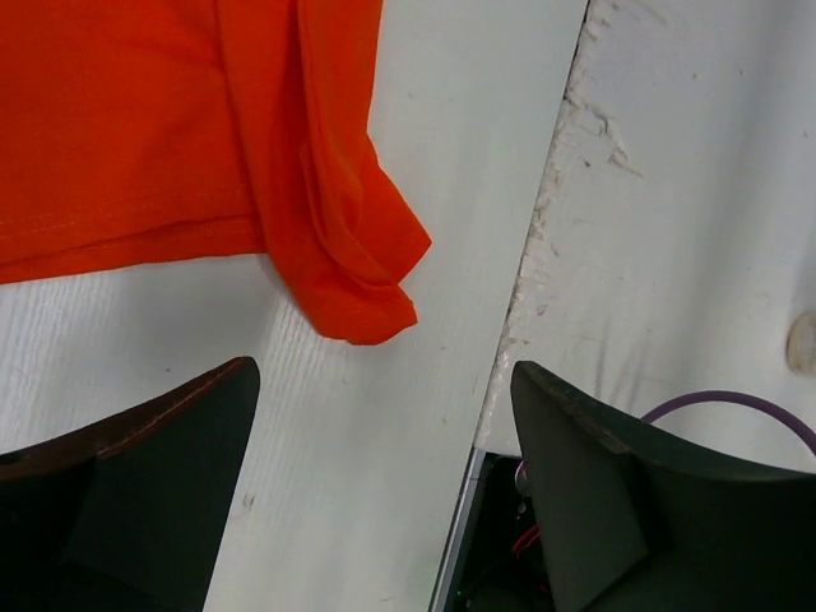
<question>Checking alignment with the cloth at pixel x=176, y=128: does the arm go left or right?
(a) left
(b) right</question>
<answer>a</answer>
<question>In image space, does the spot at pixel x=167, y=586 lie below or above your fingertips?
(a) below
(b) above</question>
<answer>a</answer>
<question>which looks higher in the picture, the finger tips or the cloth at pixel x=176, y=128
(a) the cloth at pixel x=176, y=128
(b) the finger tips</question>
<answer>a</answer>
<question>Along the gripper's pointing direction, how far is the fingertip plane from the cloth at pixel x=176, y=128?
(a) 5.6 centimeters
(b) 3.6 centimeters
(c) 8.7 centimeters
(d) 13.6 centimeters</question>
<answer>d</answer>
